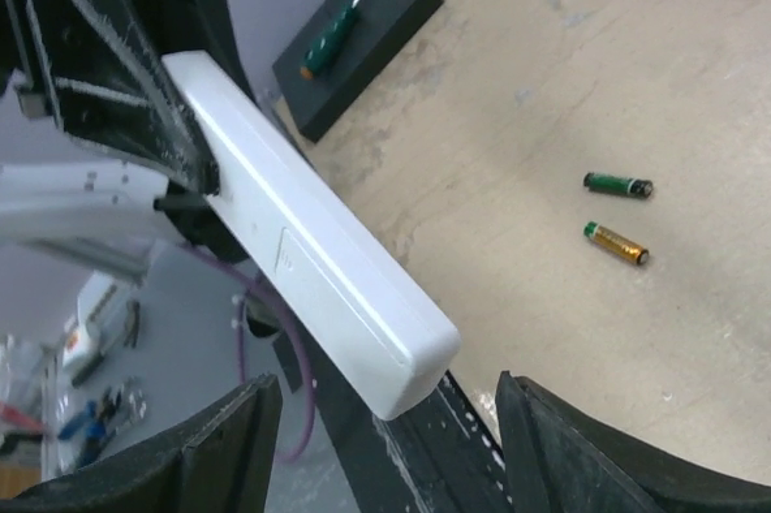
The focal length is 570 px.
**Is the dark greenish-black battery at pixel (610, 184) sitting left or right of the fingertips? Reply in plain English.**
To bring the tool in line with the dark greenish-black battery at pixel (610, 184), nudge it right.

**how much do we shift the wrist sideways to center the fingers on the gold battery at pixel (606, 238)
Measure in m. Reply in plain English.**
The off-center distance of the gold battery at pixel (606, 238) from the gripper centerline is 0.131 m right.

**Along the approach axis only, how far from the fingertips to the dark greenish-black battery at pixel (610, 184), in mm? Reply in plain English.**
The approach depth from the fingertips to the dark greenish-black battery at pixel (610, 184) is about 205 mm.

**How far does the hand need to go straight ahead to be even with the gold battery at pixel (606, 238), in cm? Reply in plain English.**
Looking down the gripper's axis, the fingertips are behind the gold battery at pixel (606, 238) by 17.2 cm.

